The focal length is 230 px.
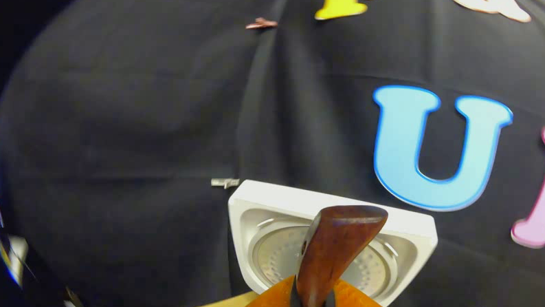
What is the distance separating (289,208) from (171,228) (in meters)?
0.798

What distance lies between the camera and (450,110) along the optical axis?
37.7 cm

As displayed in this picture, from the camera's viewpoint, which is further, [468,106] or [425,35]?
[425,35]

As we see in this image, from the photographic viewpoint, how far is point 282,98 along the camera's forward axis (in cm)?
73.9

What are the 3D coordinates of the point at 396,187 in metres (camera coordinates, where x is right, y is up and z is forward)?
(0.295, -0.088, 0.465)

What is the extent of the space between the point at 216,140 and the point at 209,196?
283 mm

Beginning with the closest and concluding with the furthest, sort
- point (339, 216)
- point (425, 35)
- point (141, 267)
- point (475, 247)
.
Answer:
1. point (339, 216)
2. point (475, 247)
3. point (425, 35)
4. point (141, 267)

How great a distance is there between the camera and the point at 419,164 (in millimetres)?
430

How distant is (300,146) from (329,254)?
2.015 feet

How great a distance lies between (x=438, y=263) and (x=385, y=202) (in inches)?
9.48

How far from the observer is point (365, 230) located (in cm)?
8.1

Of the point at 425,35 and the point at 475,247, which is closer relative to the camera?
the point at 475,247

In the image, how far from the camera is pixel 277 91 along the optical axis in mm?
752

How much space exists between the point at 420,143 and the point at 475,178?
165 millimetres

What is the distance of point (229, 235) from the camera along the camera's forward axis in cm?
92.8

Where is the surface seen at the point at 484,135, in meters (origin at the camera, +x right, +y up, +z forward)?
(0.445, 0.063, 0.310)

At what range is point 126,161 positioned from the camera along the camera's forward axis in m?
0.732

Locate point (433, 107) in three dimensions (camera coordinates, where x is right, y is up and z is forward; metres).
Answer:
(0.361, 0.136, 0.404)

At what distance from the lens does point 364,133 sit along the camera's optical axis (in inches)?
21.81

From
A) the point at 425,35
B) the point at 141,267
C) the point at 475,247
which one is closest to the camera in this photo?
the point at 475,247

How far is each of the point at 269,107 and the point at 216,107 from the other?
0.721 feet

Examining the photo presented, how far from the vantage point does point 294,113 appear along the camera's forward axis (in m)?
0.705

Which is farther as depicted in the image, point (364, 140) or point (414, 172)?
point (364, 140)
